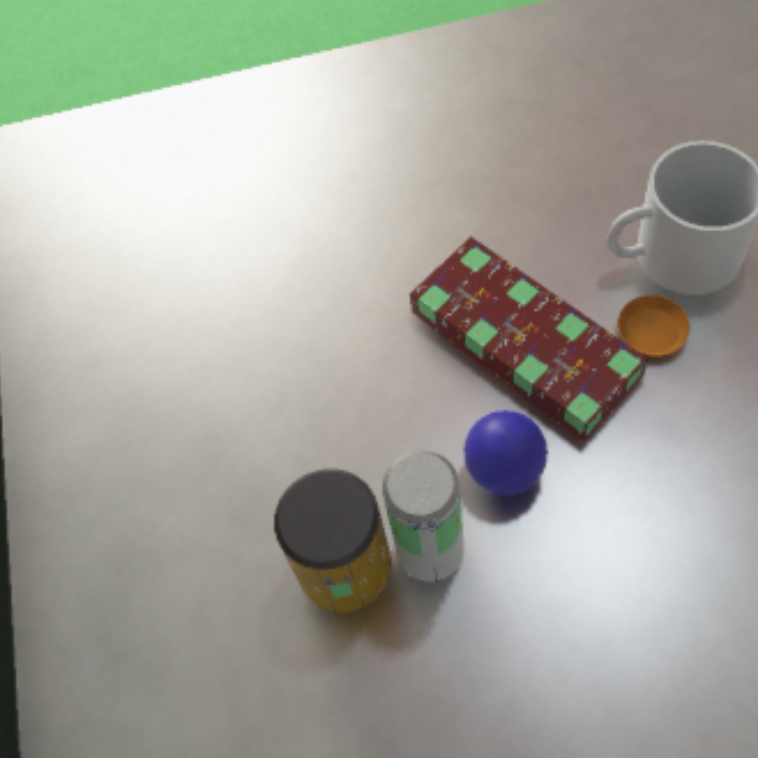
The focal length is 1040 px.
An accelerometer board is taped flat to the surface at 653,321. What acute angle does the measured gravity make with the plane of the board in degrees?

89

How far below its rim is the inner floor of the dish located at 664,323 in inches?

0.4

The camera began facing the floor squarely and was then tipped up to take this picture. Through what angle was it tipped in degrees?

29

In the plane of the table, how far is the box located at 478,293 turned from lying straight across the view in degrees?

44

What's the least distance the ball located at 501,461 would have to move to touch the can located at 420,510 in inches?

1.2

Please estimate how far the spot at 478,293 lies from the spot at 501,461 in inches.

6.9

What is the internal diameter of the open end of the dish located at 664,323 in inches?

2.4

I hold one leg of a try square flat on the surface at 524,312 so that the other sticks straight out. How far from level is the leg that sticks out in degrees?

90

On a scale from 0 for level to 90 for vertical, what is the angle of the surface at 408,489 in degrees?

0

